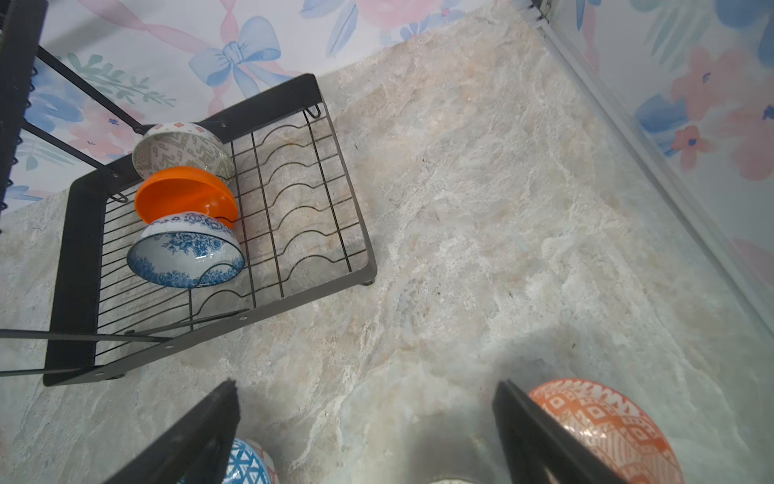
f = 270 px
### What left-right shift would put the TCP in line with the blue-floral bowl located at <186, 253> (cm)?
left 23.7

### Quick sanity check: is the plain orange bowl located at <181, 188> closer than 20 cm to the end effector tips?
nope

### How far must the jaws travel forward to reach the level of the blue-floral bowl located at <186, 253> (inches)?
10.3

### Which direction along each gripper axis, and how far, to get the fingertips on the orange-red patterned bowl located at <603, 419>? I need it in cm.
right 21.3 / down 15.1 / forward 8.5

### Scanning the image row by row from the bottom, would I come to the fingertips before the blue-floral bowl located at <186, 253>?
yep

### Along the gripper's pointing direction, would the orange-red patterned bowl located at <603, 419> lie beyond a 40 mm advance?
yep

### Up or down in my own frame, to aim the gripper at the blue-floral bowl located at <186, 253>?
down

